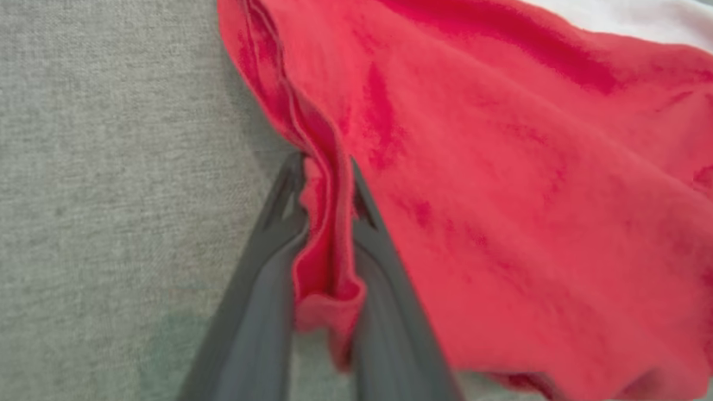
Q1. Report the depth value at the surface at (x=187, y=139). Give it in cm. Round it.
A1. The surface at (x=187, y=139) appears at a camera distance of 12 cm.

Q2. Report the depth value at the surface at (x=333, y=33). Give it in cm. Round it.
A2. The surface at (x=333, y=33) appears at a camera distance of 13 cm.

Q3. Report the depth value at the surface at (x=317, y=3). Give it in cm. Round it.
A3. The surface at (x=317, y=3) appears at a camera distance of 14 cm.

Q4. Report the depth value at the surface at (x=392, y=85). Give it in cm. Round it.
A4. The surface at (x=392, y=85) appears at a camera distance of 13 cm.

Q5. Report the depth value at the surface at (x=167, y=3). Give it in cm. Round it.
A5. The surface at (x=167, y=3) appears at a camera distance of 13 cm.

